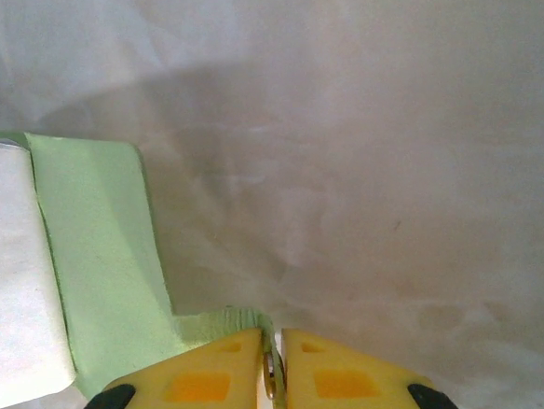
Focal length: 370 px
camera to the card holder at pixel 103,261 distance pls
129 mm.
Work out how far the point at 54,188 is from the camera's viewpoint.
129 mm.
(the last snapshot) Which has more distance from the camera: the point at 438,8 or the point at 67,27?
The point at 67,27.
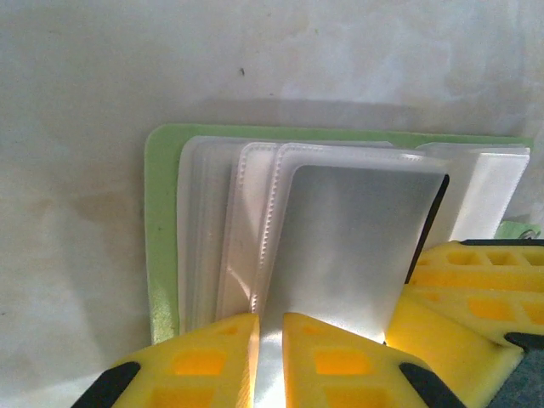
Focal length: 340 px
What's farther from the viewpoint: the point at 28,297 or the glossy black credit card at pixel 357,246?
The glossy black credit card at pixel 357,246.
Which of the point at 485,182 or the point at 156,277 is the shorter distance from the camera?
The point at 156,277.
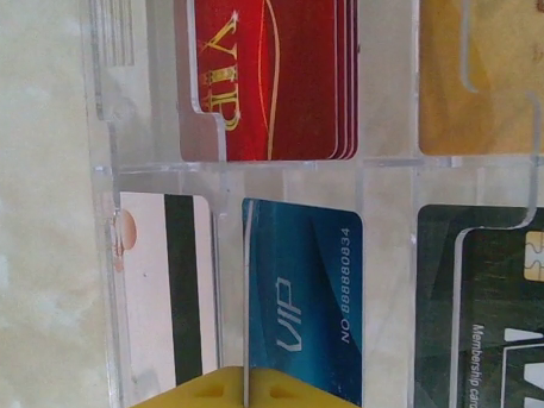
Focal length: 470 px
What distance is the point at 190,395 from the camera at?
75 mm.
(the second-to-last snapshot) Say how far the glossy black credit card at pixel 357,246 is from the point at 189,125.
60 mm.
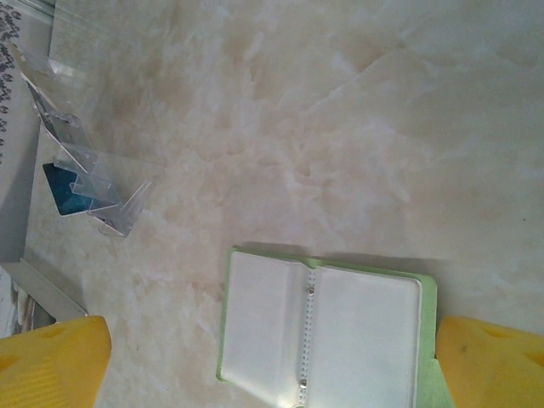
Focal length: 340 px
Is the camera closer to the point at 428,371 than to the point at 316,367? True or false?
True.
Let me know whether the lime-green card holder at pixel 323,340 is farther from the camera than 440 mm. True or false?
False.
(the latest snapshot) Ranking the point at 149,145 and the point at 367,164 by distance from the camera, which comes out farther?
The point at 149,145.
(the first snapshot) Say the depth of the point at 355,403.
58 mm.
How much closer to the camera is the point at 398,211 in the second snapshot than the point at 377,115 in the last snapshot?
107 mm.
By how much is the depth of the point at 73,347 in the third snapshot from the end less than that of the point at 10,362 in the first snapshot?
56 mm.
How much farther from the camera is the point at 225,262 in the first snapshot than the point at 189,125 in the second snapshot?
33 mm.
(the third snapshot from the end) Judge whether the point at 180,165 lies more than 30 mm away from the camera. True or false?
True.
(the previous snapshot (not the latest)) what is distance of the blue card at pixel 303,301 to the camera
119 mm.
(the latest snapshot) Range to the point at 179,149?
330 mm.
